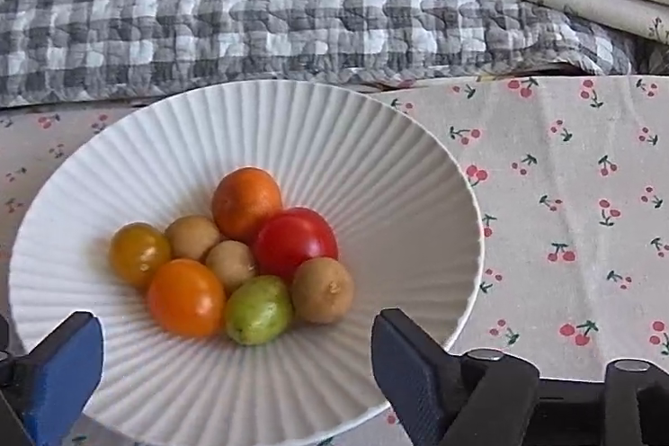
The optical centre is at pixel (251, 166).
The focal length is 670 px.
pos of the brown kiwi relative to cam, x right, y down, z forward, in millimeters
(34, 53, 274)
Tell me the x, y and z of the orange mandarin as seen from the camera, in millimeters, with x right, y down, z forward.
(4, 19, 317)
